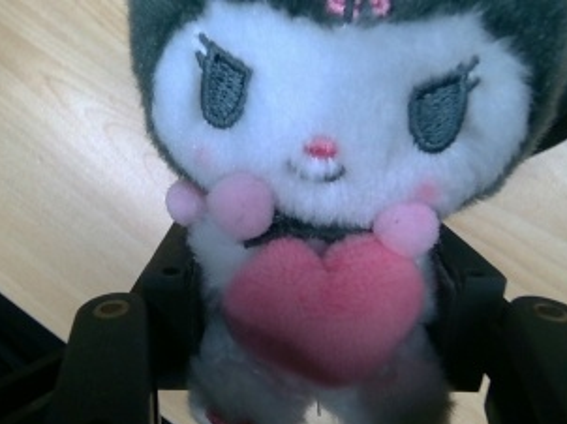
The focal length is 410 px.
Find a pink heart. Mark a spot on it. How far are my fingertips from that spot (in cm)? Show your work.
Where the fingertips would meet: pixel (302, 248), depth ≈ 11.2 cm
Pink heart: pixel (321, 314), depth ≈ 6.6 cm
Forward = object depth - fingertip depth = 6.6 - 11.2 = -4.6 cm
Right of the fingertips ≈ 0.0 cm
Down from the fingertips ≈ 0.8 cm
Total distance = sqrt(forward^2 + right^2 + down^2) = sqrt((-4.6)^2 + 0.0^2 + 0.8^2) = 4.7 cm
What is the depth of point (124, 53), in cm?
23.7
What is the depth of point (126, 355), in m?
0.058
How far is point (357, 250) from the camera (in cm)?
6.7
